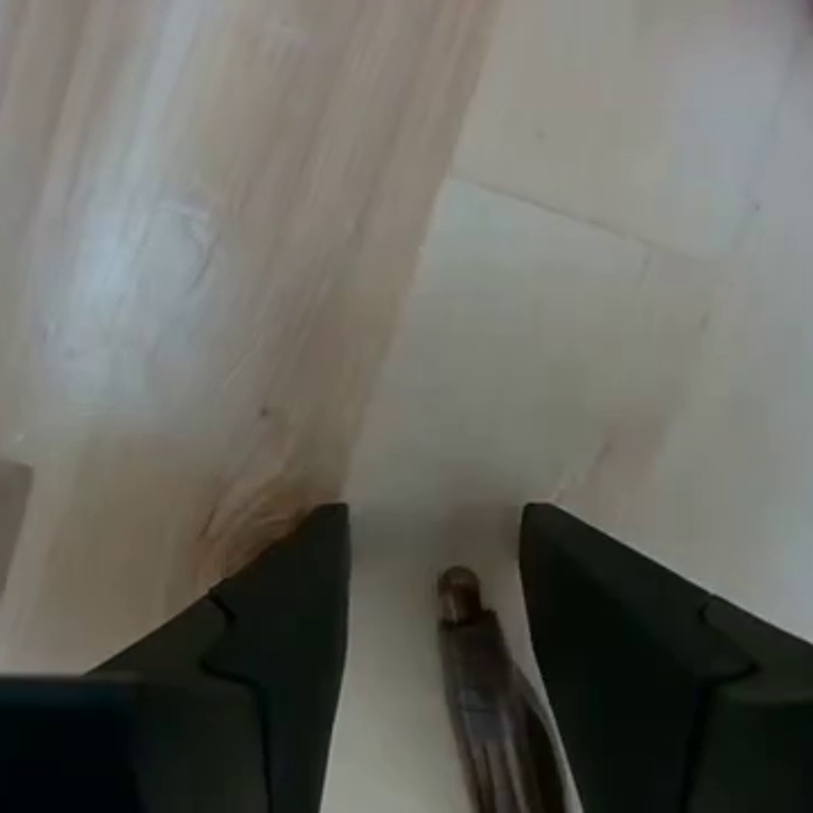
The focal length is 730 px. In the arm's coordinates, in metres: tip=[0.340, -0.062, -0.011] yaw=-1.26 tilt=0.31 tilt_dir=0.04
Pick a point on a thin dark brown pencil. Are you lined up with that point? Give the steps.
Thin dark brown pencil: at (482, 689)
Going straight down, the gripper lands at: (440, 540)
Error right in the image: about 0.007 m
Error up in the image: about -0.022 m
Image right, in the arm's axes = (cos(yaw), sin(yaw)) = (cos(-1.26), sin(-1.26)) = (0.306, -0.952)
Image up, in the arm's axes = (-sin(yaw), cos(yaw)) = (0.952, 0.306)
Move = error right * image right + error up * image up = 0.007 * (0.306, -0.952) + (-0.022) * (0.952, 0.306) = (-0.019, -0.013) m
Goal = tip + move = (0.340, -0.062) + (-0.019, -0.013) = (0.321, -0.075) m
Length of the move = sqrt((-0.019)^2 + (-0.013)^2) = 0.023 m
Lined up (within 0.02 m)? 0.023 >= 0.02, so no
